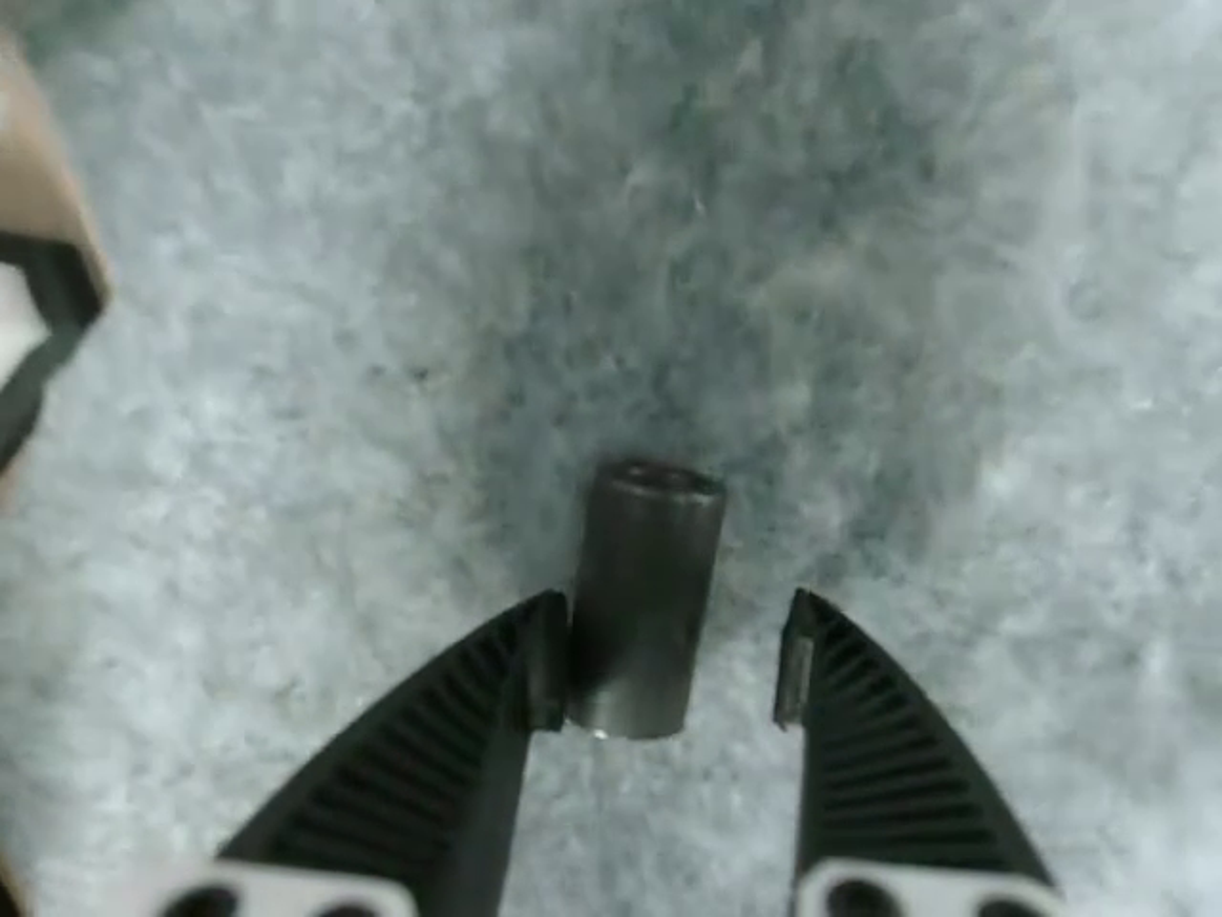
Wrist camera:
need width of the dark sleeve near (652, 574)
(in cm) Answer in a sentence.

The dark sleeve near (652, 574) is roughly 1.7 cm across.

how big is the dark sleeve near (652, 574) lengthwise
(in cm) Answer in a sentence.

Judging from the image, the dark sleeve near (652, 574) is about 3.7 cm long.

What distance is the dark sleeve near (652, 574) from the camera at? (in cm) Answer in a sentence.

The distance between the lens and the dark sleeve near (652, 574) is 11.0 cm.

